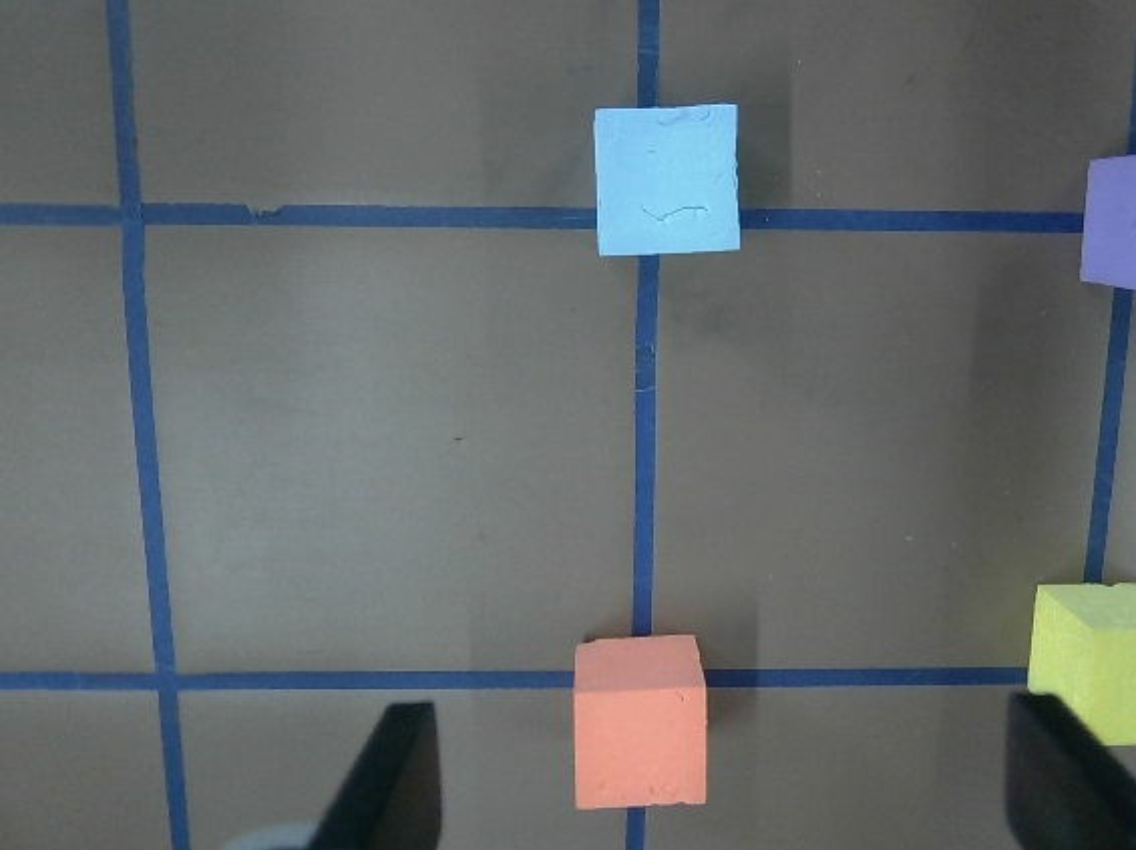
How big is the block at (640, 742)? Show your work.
Real span ≈ 7.7 cm
Opposite edges: (639, 638), (642, 805)
Span in the image = √((642 - 639)² + (805 - 638)²) = 167 px
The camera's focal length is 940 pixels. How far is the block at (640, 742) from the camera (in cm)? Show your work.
Distance = focal length × real span / span in the image = 940 × 7.7 / 167 = 43.3 cm
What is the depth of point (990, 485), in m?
0.479
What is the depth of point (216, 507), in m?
0.466
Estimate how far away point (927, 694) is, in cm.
49.7
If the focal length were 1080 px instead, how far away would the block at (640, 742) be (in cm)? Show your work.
Distance = focal length × real span / span in the image = 1080 × 7.7 / 167 = 49.8 cm
